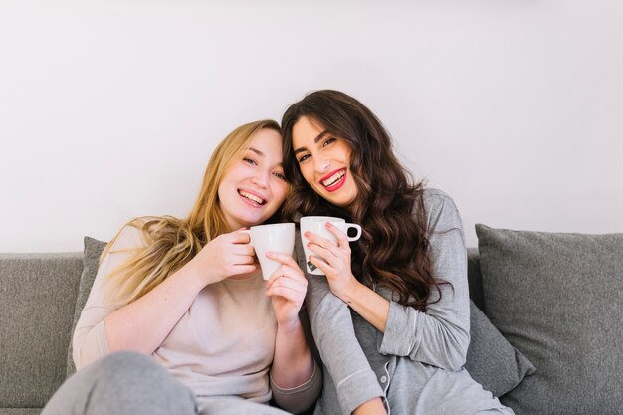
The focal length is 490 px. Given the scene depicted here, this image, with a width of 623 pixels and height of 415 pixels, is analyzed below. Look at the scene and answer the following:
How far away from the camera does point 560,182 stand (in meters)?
1.83

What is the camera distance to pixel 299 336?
125 cm

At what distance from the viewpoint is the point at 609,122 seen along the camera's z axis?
1831 mm

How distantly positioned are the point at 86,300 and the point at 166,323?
36cm

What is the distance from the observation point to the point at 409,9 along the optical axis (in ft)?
5.74

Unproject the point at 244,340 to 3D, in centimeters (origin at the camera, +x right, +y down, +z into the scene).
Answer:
(-17, 34, 124)

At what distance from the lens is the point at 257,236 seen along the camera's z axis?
1.10 m

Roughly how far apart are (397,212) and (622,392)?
759 mm

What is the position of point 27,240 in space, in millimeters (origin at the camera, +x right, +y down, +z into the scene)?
(-960, 111, 1646)

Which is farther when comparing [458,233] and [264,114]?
[264,114]

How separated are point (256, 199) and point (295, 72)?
58 cm

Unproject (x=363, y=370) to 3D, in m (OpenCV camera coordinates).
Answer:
(0.12, 0.37, 1.10)

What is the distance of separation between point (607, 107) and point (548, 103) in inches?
9.1

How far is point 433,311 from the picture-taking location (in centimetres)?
119

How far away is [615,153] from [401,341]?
1.26 meters

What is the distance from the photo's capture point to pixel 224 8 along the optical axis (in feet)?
5.49

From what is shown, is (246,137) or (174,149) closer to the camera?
(246,137)

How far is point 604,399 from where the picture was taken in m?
1.29

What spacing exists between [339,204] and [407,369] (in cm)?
47

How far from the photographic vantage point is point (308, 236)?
1130mm
